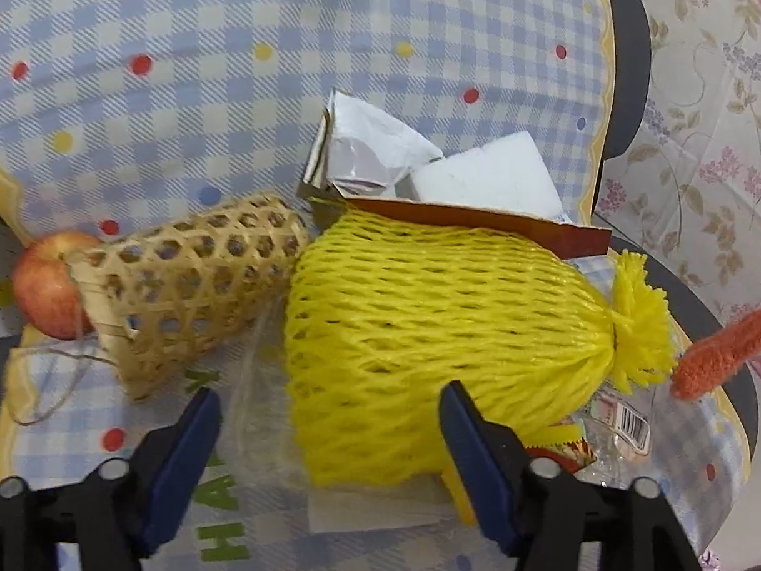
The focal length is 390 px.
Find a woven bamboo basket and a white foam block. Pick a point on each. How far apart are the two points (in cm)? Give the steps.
Woven bamboo basket: pixel (192, 288), depth ~ 17.5 cm
White foam block: pixel (486, 182), depth ~ 25.1 cm
Offset in the image plane ~ 19.4 cm
Depth offset = 25.1 - 17.5 = 7.6 cm
Straight-line distance = sqrt(offset in the image plane**2 + depth offset**2) = sqrt(19.4**2 + 7.6**2) = 20.8 cm
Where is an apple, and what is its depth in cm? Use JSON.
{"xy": [45, 288], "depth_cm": 19.6}
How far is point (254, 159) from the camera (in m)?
0.234
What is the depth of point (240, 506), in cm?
15.8
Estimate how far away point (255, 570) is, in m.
0.136
